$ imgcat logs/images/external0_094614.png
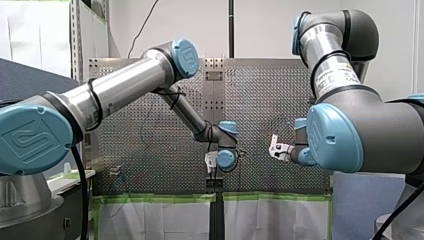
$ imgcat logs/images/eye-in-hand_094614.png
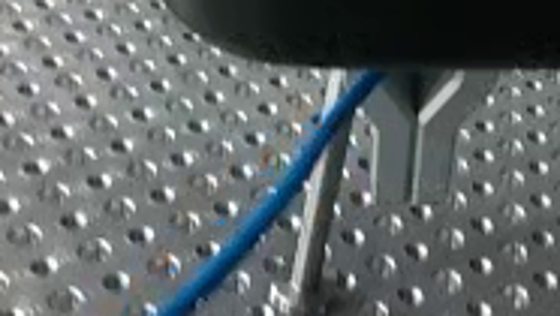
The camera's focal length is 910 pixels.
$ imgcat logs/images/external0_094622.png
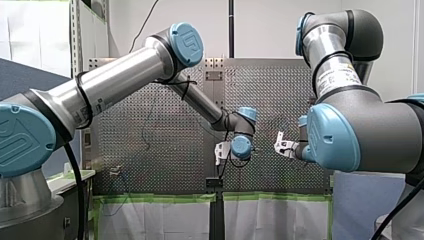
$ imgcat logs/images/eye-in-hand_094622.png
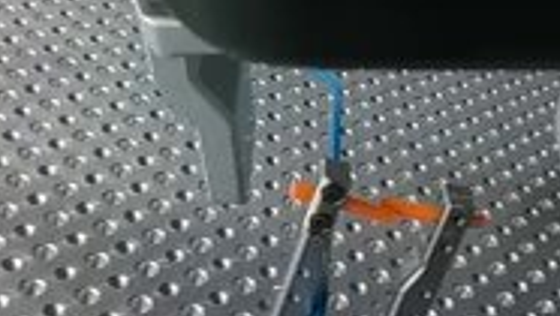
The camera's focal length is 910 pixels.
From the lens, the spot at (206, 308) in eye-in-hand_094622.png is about 36.7 cm away.
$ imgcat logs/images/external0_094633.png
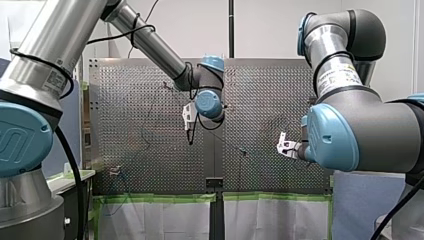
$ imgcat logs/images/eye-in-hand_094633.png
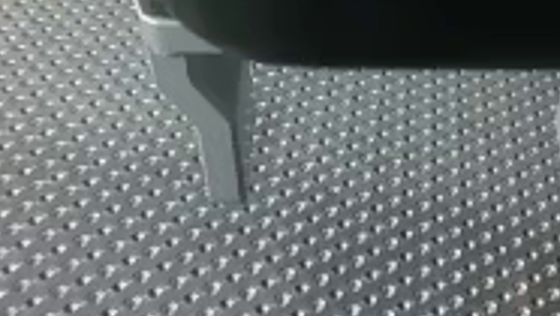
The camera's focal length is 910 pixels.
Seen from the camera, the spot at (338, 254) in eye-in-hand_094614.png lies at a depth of 27.2 cm.
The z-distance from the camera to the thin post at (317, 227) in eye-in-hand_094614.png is 23.6 cm.
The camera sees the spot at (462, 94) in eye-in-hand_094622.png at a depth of 55.8 cm.
